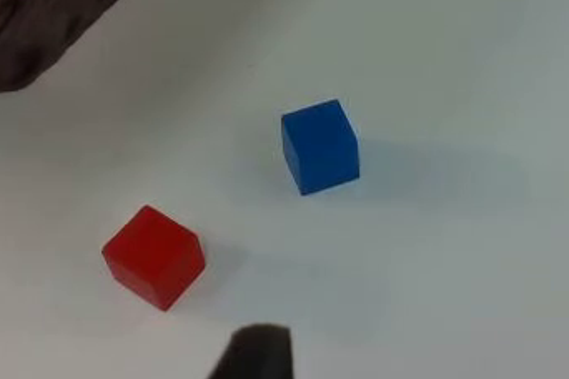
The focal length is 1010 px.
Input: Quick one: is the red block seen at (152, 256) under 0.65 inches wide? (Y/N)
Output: N
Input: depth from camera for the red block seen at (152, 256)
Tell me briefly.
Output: Looks like 16.9 inches.
